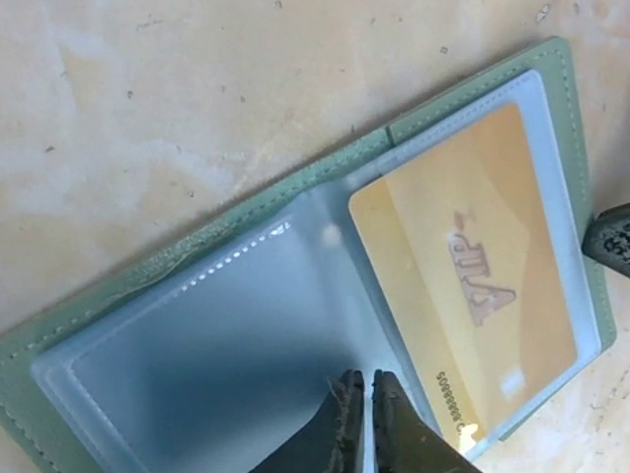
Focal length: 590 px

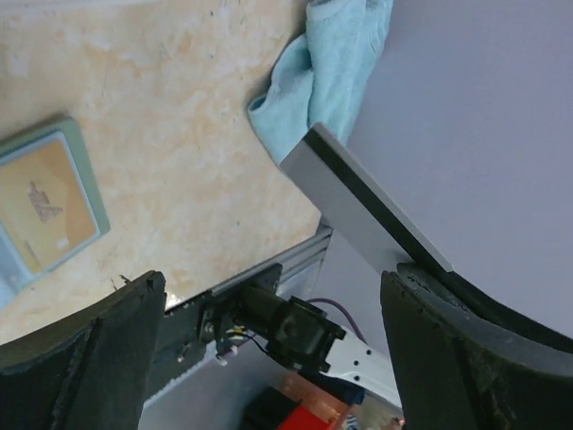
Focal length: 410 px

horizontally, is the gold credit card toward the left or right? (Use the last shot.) left
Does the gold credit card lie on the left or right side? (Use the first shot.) right
